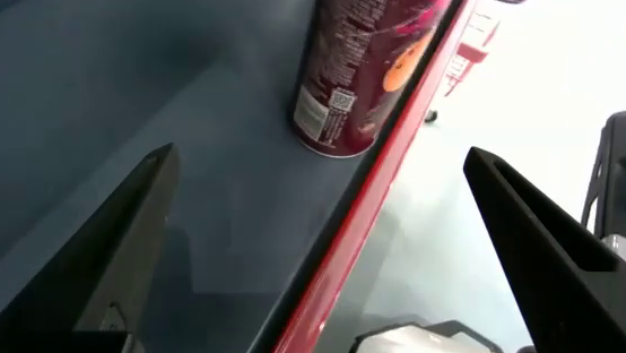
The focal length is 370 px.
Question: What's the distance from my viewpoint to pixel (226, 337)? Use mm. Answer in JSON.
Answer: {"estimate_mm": 187}

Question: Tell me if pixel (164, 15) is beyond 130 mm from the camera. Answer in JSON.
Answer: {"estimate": true}

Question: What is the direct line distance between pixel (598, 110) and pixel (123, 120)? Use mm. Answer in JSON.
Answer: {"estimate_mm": 2159}

